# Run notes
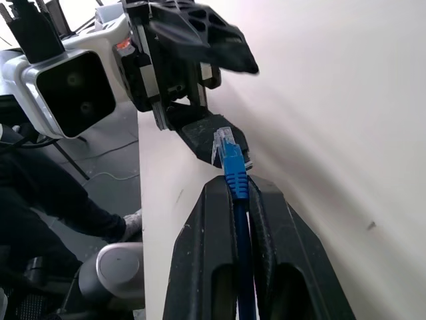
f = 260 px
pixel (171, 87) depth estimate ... 0.17 m
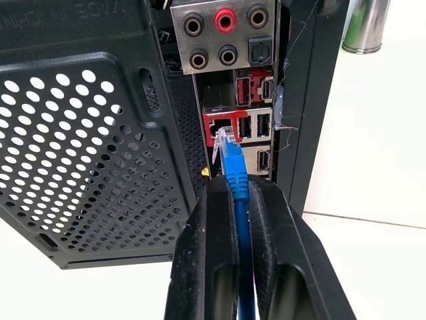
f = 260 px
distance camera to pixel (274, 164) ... 0.14 m
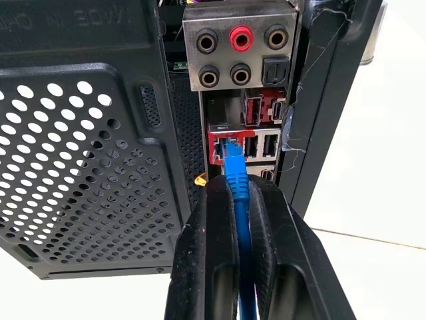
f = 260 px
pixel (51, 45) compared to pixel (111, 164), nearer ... pixel (51, 45)
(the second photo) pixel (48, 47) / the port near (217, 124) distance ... 0.07 m
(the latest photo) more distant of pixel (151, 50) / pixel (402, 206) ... pixel (402, 206)
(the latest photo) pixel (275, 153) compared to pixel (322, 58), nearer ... pixel (322, 58)
